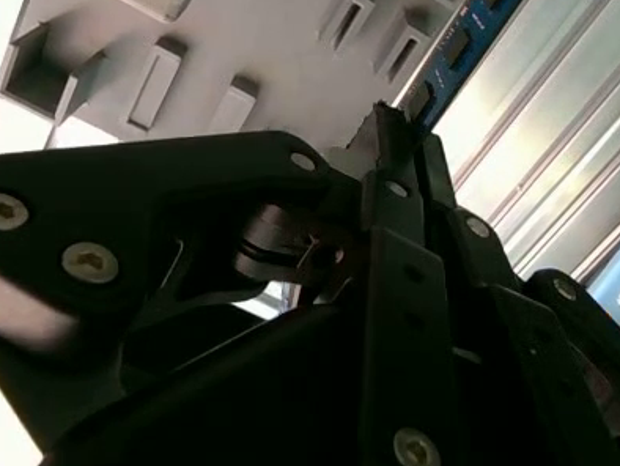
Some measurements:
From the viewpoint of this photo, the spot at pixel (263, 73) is 36.4 cm away.
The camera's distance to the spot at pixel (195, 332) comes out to 10.4 cm.
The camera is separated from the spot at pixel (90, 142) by 40.6 cm.
